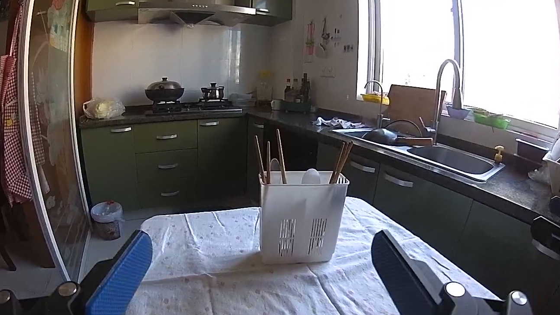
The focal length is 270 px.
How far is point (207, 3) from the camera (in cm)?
186.2
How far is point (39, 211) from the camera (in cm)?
78.9
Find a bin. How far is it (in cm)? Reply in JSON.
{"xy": [106, 220], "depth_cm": 155.5}
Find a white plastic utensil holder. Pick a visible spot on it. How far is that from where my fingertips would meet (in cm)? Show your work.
Where the fingertips would meet: at (260, 229), depth ≈ 13.1 cm
White plastic utensil holder: at (302, 222), depth ≈ 42.6 cm
Ahead = object depth − fingertip depth = 42.6 − 13.1 = 29.5 cm
Right of the fingertips ≈ 6.9 cm
Down from the fingertips ≈ 6.9 cm
Distance = √(ahead² + right² + down²) = √(29.5² + 6.9² + 6.9²) = 31.1 cm
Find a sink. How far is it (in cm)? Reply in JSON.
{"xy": [454, 159], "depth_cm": 99.4}
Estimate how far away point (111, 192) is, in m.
1.749
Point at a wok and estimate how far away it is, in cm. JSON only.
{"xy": [165, 90], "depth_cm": 189.0}
